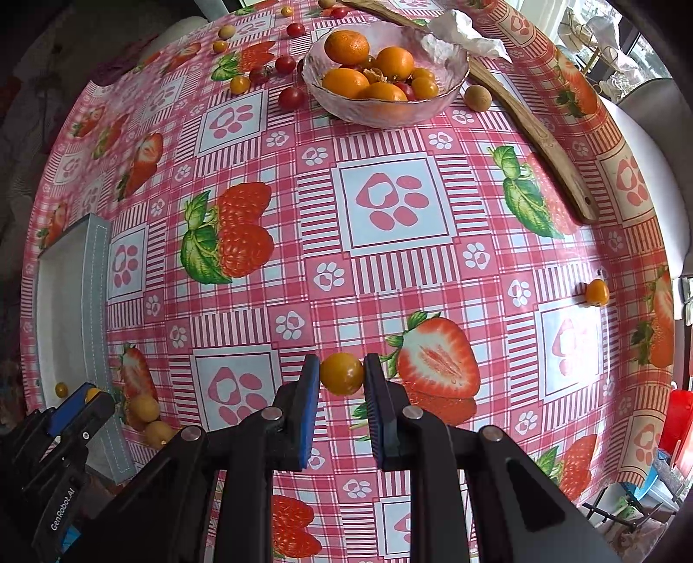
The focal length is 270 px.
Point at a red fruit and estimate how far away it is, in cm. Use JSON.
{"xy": [436, 362], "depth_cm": 15.3}
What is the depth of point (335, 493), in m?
0.152
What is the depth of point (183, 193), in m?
0.195
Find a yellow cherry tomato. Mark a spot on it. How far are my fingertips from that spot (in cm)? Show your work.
Where the fingertips would meet: pixel (342, 369), depth ≈ 12.9 cm
Yellow cherry tomato: pixel (340, 370), depth ≈ 11.0 cm
Ahead = object depth - fingertip depth = 11.0 - 12.9 = -1.9 cm
Right of the fingertips ≈ -0.1 cm
Down from the fingertips ≈ -0.5 cm
Total distance = √(ahead² + right² + down²) = √((-1.9)² + (-0.1)² + (-0.5)²) = 2.0 cm
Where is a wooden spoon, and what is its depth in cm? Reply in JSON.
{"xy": [530, 126], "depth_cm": 15.0}
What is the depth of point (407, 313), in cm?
15.9
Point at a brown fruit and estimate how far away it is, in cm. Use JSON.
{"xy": [143, 405], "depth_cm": 16.0}
